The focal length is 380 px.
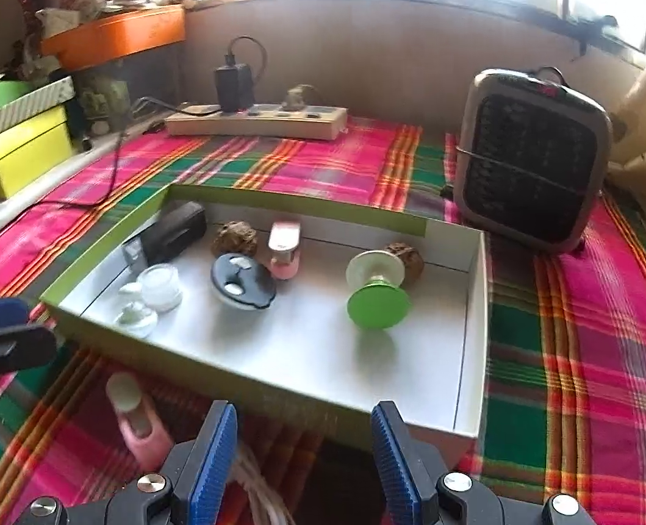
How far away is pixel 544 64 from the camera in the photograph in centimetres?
42.1

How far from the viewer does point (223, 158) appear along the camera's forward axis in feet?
1.362

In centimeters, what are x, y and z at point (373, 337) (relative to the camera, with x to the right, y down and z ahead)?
(2.8, 4.1, 20.2)

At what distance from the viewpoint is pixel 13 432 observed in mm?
144

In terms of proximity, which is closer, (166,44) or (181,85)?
(166,44)

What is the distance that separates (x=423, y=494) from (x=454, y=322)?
155 millimetres

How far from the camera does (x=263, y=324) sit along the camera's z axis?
21.0 cm

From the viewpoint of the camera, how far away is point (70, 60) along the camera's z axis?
0.486 m

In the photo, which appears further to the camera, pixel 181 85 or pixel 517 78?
pixel 181 85

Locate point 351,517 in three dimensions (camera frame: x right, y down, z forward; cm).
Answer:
(1.3, 10.3, 12.8)

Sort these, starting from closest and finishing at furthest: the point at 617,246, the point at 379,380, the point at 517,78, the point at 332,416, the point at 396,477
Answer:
the point at 396,477
the point at 332,416
the point at 379,380
the point at 517,78
the point at 617,246

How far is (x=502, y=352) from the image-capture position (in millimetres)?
197

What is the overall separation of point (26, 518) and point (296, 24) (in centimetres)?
66.7

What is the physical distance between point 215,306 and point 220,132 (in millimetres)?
342

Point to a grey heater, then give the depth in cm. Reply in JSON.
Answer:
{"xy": [532, 158], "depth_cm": 23.7}

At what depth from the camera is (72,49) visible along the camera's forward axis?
471 mm

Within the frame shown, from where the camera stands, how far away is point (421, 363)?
0.618 feet

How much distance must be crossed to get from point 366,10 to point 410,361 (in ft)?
1.761

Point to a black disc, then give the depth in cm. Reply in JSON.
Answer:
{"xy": [240, 280], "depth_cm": 21.3}

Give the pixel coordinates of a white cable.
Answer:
(263, 502)

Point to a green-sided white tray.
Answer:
(477, 298)

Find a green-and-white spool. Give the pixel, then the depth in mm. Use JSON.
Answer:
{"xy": [376, 292], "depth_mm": 190}
